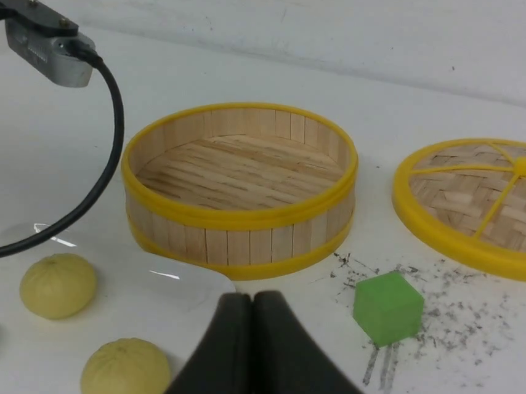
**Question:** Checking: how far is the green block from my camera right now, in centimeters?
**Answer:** Around 39.3 cm.

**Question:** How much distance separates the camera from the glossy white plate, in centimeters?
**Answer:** Around 44.5 cm.

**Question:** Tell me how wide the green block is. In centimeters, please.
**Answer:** Around 5.3 cm.

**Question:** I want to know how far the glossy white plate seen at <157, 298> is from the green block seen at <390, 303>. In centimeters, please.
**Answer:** Around 17.8 cm.

